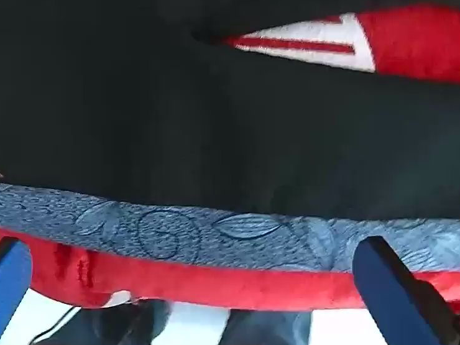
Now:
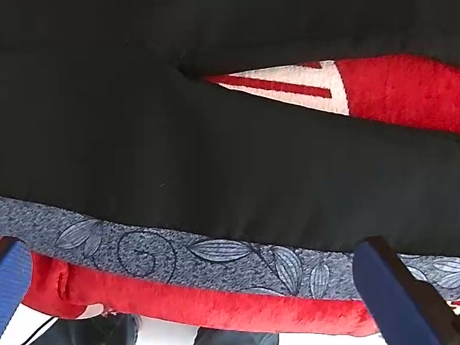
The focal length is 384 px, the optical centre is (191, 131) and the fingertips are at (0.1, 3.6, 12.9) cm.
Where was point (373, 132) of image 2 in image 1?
[402, 90]
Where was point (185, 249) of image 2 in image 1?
[209, 226]
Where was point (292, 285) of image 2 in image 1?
[326, 258]
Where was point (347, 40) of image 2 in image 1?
out of view
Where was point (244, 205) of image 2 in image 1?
[272, 175]
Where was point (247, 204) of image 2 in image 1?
[274, 174]
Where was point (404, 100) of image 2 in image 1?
[432, 54]
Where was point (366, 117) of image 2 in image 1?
[393, 74]
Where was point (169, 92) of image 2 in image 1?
[183, 61]
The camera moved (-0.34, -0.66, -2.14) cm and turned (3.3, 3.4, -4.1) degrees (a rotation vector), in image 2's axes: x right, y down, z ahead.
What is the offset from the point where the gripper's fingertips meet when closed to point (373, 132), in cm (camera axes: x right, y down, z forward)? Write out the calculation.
In image 1: (402, 90)
Lens distortion: too large to triangulate
Depth ~ 28.4 cm
Right of the camera ~ 14.6 cm
Down from the camera ~ 0.1 cm
From the fingertips = (right, down, depth) - fingertips = (14.6, 0.1, 28.4) - (0.1, 3.6, 12.9) = (14.5, -3.5, 15.5) cm
Is that point where the fingertips would close? no
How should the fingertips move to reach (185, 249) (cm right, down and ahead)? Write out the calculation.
In image 1: (209, 226)
Lens distortion: small
Without the rotation = (209, 226) rotated by (-3.3, -3.4, 4.1) degrees = (179, 250)
Shift in x = 179 - 185 = -6 px, too small to triangulate
Depth ~ 29.4 cm
Right of the camera ~ -0.5 cm
Down from the camera ~ 9.3 cm
From the fingertips = (right, down, depth) - fingertips = (-0.5, 9.3, 29.4) - (0.1, 3.6, 12.9) = (-0.6, 5.7, 16.5) cm
Is that point where the fingertips would close? no
